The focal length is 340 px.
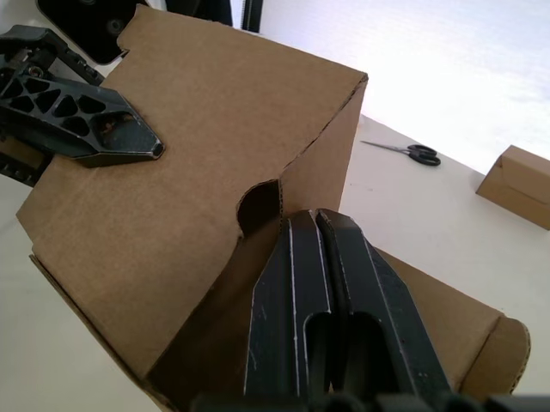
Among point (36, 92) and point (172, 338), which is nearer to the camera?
point (172, 338)

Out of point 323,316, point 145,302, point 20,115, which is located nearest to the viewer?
point 323,316

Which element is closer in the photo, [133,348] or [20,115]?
[133,348]

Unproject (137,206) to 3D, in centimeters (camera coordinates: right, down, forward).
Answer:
(-4.0, 0.0, 9.9)

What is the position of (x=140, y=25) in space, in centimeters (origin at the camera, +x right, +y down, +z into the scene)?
(-5.4, -7.2, 13.4)

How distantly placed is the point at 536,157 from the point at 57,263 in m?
0.589

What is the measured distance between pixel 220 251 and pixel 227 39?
73 mm

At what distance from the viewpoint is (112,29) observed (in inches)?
5.96

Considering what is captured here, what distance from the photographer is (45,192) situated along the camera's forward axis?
0.115 meters

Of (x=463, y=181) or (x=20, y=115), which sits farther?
(x=463, y=181)

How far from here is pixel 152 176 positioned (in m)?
0.102

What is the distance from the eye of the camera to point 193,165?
0.323ft

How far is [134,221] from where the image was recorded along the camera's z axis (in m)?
0.097

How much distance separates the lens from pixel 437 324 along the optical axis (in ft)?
0.298

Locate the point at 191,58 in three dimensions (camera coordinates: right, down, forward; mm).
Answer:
(-29, -51, 117)

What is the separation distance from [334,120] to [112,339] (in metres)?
0.082

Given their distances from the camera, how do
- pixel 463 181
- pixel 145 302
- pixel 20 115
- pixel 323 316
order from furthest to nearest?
pixel 463 181, pixel 20 115, pixel 145 302, pixel 323 316

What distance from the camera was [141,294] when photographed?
0.086m

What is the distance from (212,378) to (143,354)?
1.7cm

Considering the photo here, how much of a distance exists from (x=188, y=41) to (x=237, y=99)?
3.7cm

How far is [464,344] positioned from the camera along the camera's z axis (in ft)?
0.284

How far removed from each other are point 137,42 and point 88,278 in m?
0.092

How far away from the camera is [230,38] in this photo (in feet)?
0.373
